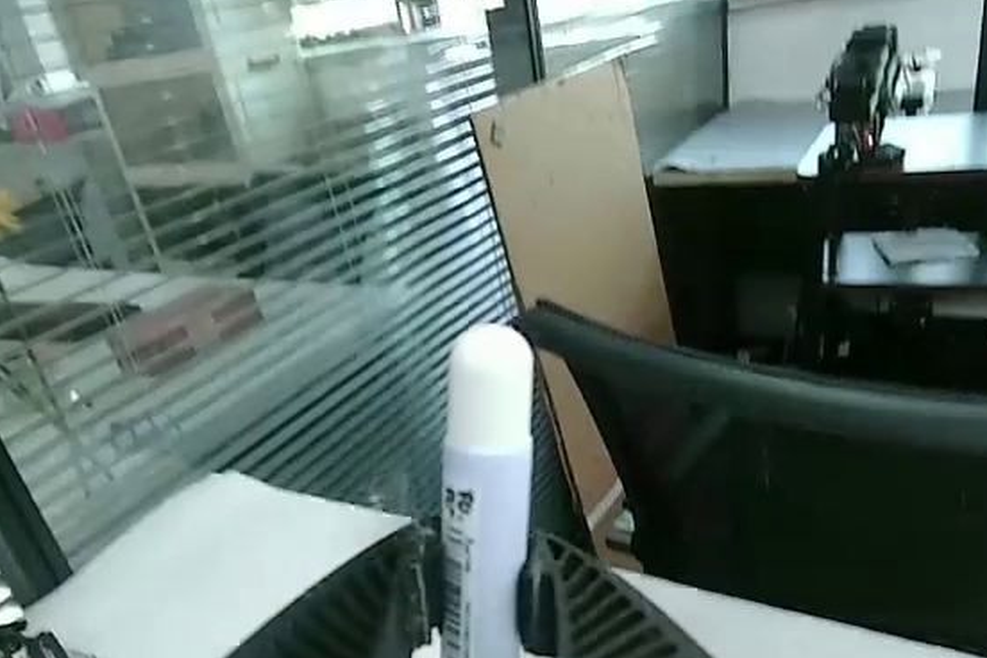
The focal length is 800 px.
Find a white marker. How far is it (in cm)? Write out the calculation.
Position in the image: (487, 483)
Edge pixels: (446, 584), (515, 587)
Size in the image = √((515 - 446)² + (587 - 584)²) = 69 px
Physical size ≈ 1.1 cm
Depth = focal length · physical size / size in the image = 800 · 1.1 / 69 = 12.8 cm
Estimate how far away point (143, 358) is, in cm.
86.4
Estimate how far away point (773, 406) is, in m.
0.504
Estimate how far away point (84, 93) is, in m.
0.772
